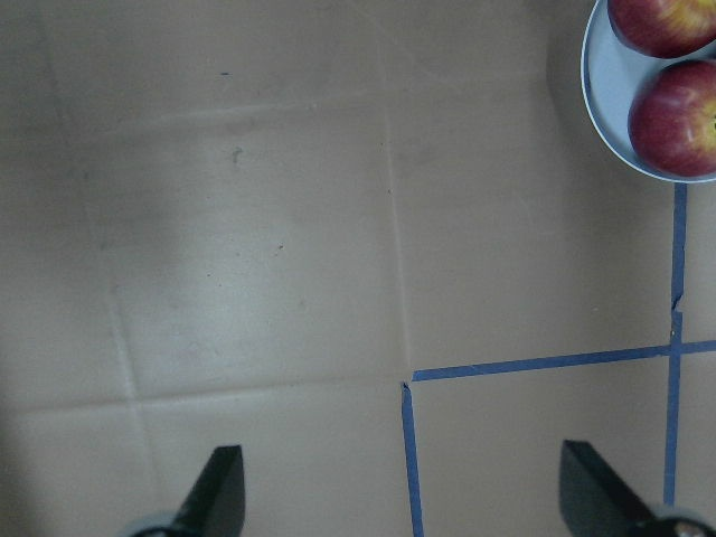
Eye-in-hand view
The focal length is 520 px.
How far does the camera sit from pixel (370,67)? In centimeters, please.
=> Approximately 39.8 centimeters.
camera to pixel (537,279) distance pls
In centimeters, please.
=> It's about 43.8 centimeters away.
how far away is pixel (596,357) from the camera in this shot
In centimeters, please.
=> Around 45.5 centimeters.
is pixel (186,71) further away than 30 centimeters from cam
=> yes
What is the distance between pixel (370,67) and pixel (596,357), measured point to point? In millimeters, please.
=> Straight line: 311 millimeters.
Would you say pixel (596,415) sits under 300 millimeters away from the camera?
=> no
